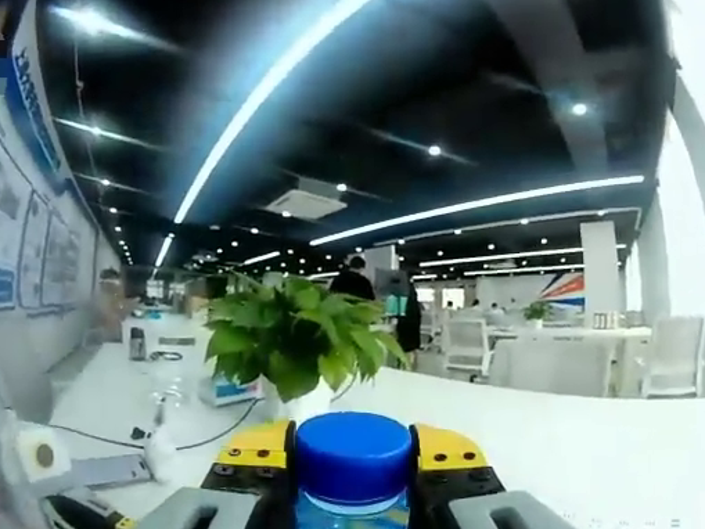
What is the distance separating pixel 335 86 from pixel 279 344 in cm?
249.0

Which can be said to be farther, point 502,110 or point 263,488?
point 502,110

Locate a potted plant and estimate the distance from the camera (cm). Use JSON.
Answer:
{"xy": [292, 335], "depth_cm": 46.0}

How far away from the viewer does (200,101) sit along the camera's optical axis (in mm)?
2199

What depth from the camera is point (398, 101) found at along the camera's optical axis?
7.841 feet

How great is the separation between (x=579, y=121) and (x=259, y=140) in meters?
3.437

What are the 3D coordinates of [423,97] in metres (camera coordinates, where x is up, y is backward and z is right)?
(1.525, -2.296, 0.633)

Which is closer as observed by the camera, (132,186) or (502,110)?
(502,110)

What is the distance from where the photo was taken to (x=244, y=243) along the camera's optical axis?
509.0 cm

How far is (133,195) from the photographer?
12.196 feet

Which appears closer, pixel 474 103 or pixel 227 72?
pixel 227 72

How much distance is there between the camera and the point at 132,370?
2.448ft

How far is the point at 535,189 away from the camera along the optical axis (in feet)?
10.534

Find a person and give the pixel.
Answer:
(353, 277)

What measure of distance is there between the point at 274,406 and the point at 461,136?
118.63 inches

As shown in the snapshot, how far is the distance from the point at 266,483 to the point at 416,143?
324.6 cm

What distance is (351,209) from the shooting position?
14.455ft

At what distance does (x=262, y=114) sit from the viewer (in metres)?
2.579

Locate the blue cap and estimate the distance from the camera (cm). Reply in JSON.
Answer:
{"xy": [353, 454], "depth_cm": 7.4}

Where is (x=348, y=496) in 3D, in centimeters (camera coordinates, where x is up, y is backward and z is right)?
(-7.3, -7.1, -0.1)
